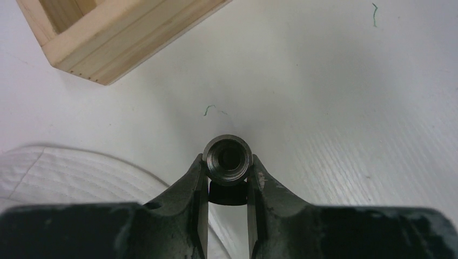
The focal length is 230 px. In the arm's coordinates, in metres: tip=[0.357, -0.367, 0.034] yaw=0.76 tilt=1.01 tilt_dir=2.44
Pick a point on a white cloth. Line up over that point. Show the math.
White cloth: pixel (48, 175)
Spot straight below the gripper: (229, 159)
Offset right in the picture: about -0.141 m
Offset up in the picture: about -0.012 m
Picture right, in the arm's axes = (cos(yaw), sin(yaw)) = (cos(0.76), sin(0.76)) = (0.725, 0.689)
Picture up, in the arm's axes = (-sin(yaw), cos(yaw)) = (-0.689, 0.725)
Move = offset right * picture right + offset up * picture up = -0.141 * (0.725, 0.689) + (-0.012) * (-0.689, 0.725) = (-0.094, -0.106) m
Goal = tip + move = (0.357, -0.367) + (-0.094, -0.106) = (0.263, -0.473) m
Distance to move = sqrt((-0.094)^2 + (-0.106)^2) = 0.142 m
Lined up before moving (within 0.02 m)? 0.142 >= 0.02, so no
